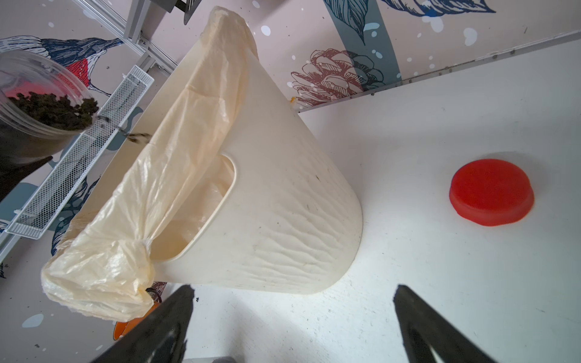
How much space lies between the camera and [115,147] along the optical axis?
609 millimetres

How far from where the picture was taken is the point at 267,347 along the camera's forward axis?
342mm

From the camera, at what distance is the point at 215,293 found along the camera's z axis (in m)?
0.483

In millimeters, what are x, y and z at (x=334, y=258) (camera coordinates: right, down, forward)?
(58, 99, 274)

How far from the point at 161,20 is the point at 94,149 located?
37.3cm

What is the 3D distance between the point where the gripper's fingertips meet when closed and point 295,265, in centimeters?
14.4

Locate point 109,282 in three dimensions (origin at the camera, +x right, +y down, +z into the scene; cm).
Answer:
(-11.8, 6.2, 13.2)

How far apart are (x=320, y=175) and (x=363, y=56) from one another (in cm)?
33.5

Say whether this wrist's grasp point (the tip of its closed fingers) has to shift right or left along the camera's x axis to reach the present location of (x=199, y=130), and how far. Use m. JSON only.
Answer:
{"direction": "left", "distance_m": 0.056}

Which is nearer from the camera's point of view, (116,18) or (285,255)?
(285,255)

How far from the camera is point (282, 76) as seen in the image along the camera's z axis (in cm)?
56.8

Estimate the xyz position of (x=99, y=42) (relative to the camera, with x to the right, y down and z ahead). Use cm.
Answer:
(-54.8, -36.3, 58.0)

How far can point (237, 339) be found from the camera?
0.385 metres

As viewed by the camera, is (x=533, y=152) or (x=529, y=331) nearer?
(x=529, y=331)

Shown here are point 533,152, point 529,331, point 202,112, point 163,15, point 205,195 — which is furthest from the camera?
point 163,15

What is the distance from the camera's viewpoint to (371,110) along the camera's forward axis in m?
0.428

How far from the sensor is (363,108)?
444mm

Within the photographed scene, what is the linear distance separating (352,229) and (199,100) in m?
0.251

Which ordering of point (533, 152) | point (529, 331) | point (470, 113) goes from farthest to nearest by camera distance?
1. point (470, 113)
2. point (533, 152)
3. point (529, 331)

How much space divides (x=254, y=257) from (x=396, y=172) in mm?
263

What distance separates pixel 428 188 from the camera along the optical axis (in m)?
0.293

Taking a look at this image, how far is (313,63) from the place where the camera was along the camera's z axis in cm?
49.6

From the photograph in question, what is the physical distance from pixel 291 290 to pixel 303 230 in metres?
0.117

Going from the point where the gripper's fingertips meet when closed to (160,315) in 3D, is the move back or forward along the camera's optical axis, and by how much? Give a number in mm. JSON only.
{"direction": "back", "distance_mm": 17}

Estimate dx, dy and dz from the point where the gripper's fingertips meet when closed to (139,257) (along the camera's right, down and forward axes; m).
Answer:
(-0.098, -0.004, 0.036)

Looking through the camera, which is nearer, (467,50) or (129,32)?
(467,50)

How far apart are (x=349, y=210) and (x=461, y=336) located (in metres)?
0.232
